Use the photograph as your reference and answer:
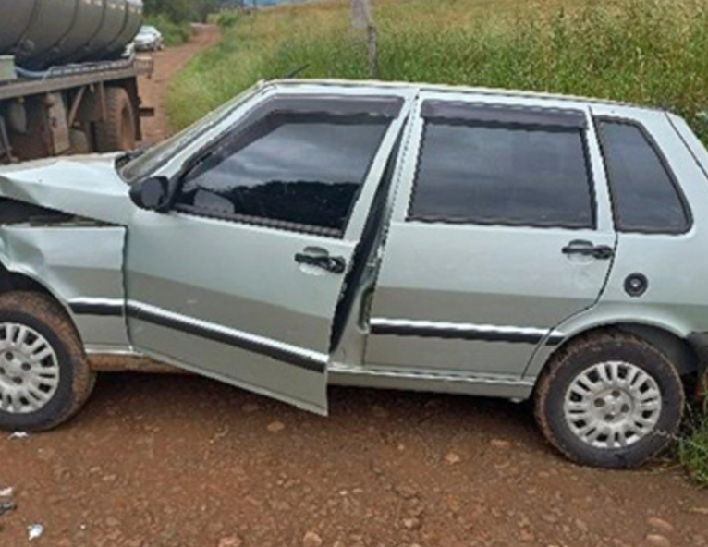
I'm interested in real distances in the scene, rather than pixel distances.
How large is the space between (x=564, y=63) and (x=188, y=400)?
5.29m

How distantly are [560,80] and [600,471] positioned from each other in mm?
4543

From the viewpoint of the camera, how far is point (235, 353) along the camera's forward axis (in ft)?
9.78

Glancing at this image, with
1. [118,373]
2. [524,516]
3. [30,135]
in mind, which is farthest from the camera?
[30,135]

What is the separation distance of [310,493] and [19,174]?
6.45 feet

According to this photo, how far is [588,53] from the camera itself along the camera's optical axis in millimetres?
6898

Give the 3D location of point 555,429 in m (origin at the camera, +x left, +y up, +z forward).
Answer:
(-0.90, -0.70, 3.11)

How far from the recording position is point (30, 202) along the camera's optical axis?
2.98 metres

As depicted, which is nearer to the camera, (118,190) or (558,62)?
(118,190)

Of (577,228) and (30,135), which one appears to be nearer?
(577,228)

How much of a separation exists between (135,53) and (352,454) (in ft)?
33.7

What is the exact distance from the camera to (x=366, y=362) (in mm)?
3063

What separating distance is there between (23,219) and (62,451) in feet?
3.55

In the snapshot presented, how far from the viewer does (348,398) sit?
3.56m

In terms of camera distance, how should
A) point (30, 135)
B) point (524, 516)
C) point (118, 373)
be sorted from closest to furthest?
point (524, 516)
point (118, 373)
point (30, 135)

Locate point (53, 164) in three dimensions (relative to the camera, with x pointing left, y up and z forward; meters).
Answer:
(1.49, 0.54, 3.27)

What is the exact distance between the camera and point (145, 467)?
295 centimetres

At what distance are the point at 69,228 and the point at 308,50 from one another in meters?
8.85

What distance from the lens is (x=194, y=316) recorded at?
298 cm

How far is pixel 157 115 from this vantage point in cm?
1386

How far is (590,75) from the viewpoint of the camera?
6570 millimetres

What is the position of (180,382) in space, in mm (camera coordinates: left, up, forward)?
(931, -582, 3604)
